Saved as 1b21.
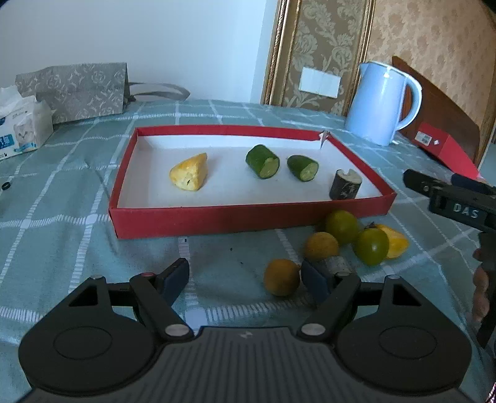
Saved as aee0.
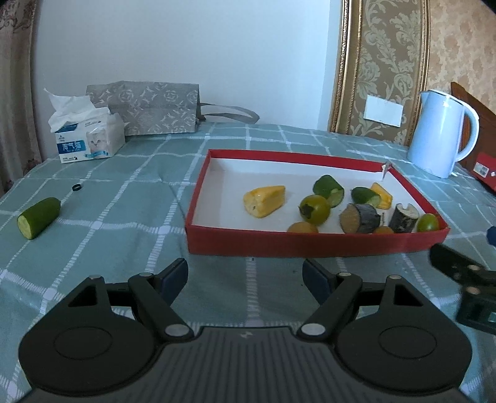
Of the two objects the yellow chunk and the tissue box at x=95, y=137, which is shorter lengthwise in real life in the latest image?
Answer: The yellow chunk
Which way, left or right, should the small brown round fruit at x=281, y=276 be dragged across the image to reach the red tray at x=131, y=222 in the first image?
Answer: Left
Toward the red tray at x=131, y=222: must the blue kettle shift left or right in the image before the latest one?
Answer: Left
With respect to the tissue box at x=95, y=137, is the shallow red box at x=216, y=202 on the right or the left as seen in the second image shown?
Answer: Right
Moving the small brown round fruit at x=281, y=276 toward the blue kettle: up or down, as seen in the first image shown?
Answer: Up
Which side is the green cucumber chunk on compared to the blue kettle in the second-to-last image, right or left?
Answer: Left
